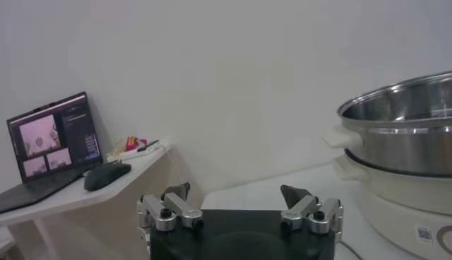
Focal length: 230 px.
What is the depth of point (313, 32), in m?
0.650
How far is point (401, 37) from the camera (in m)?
0.612
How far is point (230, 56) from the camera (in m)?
0.698
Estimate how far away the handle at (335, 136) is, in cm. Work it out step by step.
Physical span ≈ 6.0 cm
Opposite edges: (322, 136), (360, 136)
Span in pixels = 360 - 322 = 38 px
Depth = focal length × physical span / span in pixels = 230 × 6.0 / 38 = 36.3 cm
